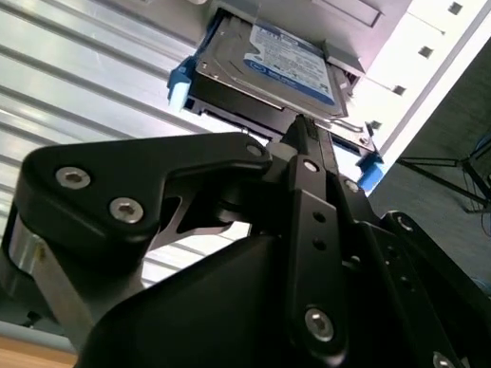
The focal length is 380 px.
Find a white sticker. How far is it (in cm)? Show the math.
Position in the image: (288, 60)
Edges: (251, 42), (328, 78)
Size in pixels = sqrt((328 - 251)^2 + (78 - 42)^2) = 85 px
True size: about 5.6 cm
Distance from the camera = focal length * true size / size in pixels = 380 * 5.6 / 85 = 25.0 cm
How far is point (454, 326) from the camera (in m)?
0.092
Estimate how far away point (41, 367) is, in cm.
81.4
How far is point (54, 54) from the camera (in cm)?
32.3
